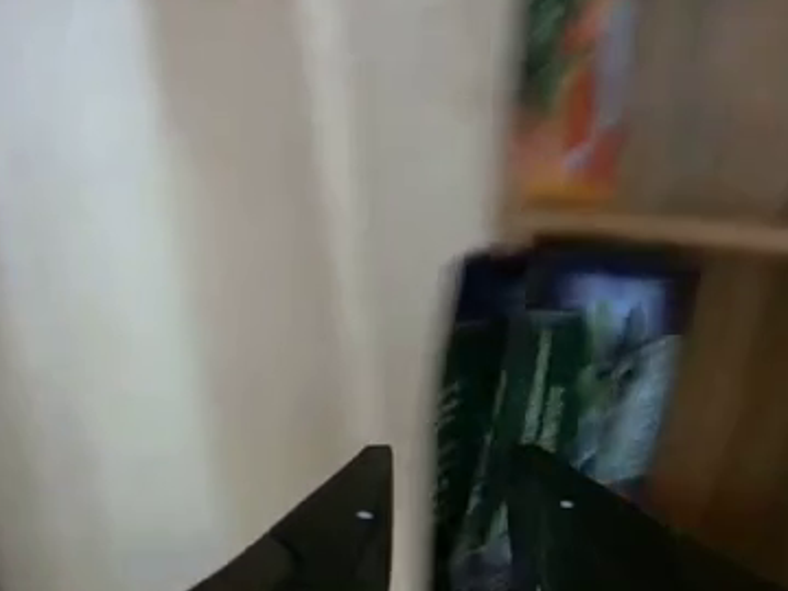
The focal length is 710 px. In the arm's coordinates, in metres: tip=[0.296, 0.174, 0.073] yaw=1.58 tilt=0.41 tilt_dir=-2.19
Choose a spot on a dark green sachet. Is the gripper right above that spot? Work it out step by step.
Dark green sachet: at (548, 423)
Spot straight below the gripper: (462, 467)
Offset right in the image: about 0.011 m
Offset up in the image: about 0.004 m
Image right, in the arm's axes = (cos(yaw), sin(yaw)) = (cos(1.58), sin(1.58)) = (-0.009, 1.000)
Image up, in the arm's axes = (-sin(yaw), cos(yaw)) = (-1.000, -0.009)
Move = offset right * image right + offset up * image up = 0.011 * (-0.009, 1.000) + 0.004 * (-1.000, -0.009) = (-0.004, 0.011) m
Goal = tip + move = (0.296, 0.174) + (-0.004, 0.011) = (0.292, 0.185) m
Length of the move = sqrt((-0.004)^2 + 0.011^2) = 0.012 m
Lined up (within 0.02 m)? 0.012 < 0.02, so yes
